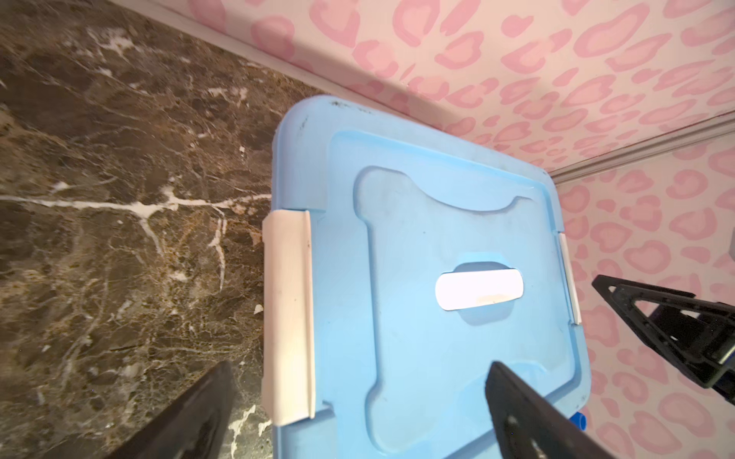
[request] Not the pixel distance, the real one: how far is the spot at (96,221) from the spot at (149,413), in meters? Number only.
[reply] 0.166
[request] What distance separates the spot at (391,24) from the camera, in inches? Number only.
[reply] 12.9
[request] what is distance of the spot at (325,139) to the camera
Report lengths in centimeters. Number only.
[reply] 15.2
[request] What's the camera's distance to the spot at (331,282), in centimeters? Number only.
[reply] 14.1
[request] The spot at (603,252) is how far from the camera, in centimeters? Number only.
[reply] 65.4
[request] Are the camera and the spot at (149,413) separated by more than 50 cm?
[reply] nope
